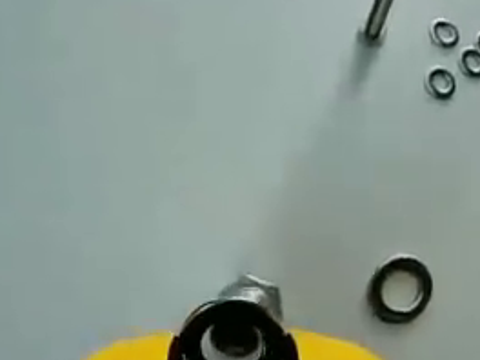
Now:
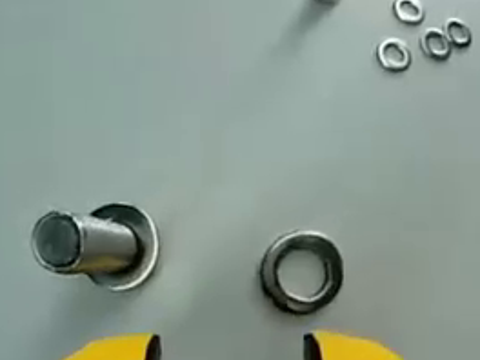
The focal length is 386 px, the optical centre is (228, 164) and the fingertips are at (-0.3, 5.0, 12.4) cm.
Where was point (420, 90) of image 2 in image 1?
[467, 110]
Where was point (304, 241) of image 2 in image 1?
[399, 263]
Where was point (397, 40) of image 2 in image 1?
[440, 66]
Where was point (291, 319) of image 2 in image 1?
[395, 325]
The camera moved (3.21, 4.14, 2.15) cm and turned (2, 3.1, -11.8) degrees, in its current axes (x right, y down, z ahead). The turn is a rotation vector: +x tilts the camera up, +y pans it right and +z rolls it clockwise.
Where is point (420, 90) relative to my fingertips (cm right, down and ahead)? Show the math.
In image 1: (467, 110)
Lens distortion: too large to triangulate
Estimated depth ≈ 18.0 cm
Right of the camera ≈ 10.0 cm
Down from the camera ≈ -3.9 cm
Offset = (right, down, depth) − fingertips = (10.0, -3.9, 18.0) − (-0.3, 5.0, 12.4) = (10.3, -8.9, 5.6) cm
Between the fingers? no
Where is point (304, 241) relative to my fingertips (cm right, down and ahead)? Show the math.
In image 1: (399, 263)
Lens distortion: too large to triangulate
Estimated depth ≈ 16.4 cm
Right of the camera = (x − centre x) × depth / focal length = (304 − 228) × 16.4 / 386 = 3.2 cm
Down from the camera = (y − centre y) × depth / focal length = (241 − 164) × 16.4 / 386 = 3.3 cm
Offset = (right, down, depth) − fingertips = (3.2, 3.3, 16.4) − (-0.3, 5.0, 12.4) = (3.5, -1.7, 4.0) cm
Between the fingers? no
